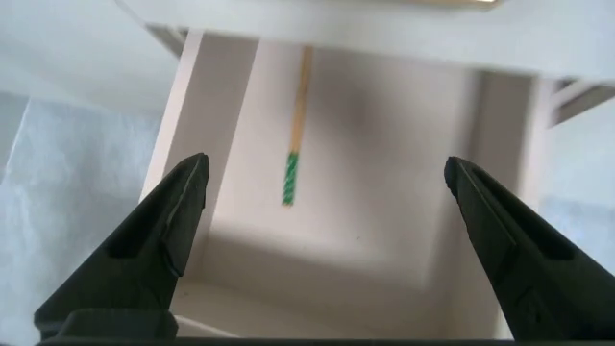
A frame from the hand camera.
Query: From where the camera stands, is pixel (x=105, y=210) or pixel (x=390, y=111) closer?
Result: pixel (x=390, y=111)
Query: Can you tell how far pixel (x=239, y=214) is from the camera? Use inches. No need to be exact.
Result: 16
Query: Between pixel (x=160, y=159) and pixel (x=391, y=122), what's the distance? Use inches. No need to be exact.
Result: 10
